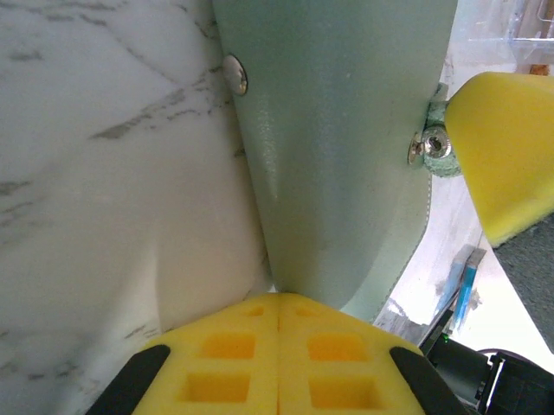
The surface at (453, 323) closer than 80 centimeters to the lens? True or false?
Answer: True
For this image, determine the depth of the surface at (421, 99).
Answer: About 9.1 centimeters
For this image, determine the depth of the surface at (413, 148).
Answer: About 9.9 centimeters
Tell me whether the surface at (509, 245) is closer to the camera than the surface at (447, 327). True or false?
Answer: True
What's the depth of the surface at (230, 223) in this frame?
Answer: About 7.6 centimeters
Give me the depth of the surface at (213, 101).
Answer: About 6.2 centimeters
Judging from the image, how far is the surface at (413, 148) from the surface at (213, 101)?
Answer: About 6.4 centimeters
